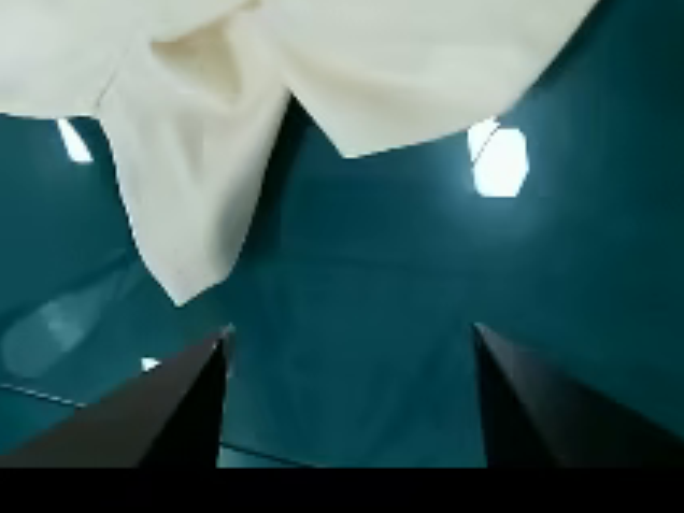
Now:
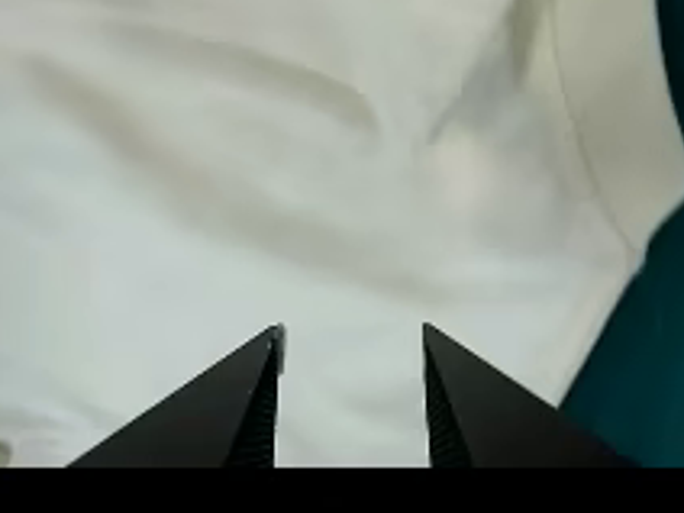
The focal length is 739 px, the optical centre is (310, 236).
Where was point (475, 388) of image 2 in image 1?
on the gripper
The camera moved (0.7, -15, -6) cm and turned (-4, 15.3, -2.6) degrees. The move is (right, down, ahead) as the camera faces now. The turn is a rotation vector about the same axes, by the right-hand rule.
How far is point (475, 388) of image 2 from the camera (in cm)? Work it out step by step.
Match in image 1: it moves with the camera, so can't triangulate
Depth by eye ≈ 13.5 cm
